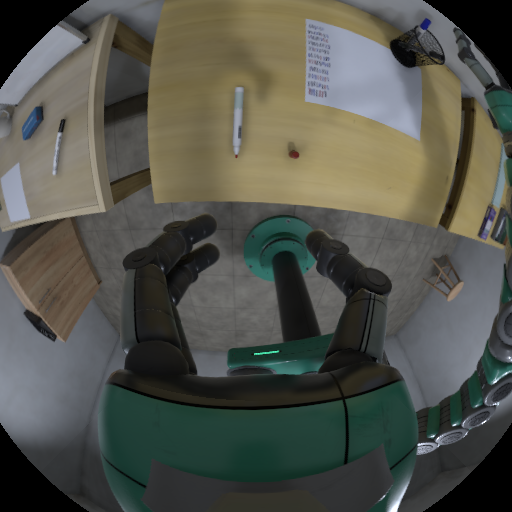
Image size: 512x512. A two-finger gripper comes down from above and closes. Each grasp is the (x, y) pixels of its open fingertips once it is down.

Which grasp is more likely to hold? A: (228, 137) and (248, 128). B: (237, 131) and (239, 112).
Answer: A

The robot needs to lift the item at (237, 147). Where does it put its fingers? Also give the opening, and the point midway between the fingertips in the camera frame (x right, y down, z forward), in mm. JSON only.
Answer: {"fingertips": [[228, 122], [249, 122]], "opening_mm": 36, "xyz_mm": [-30, -231, 258]}

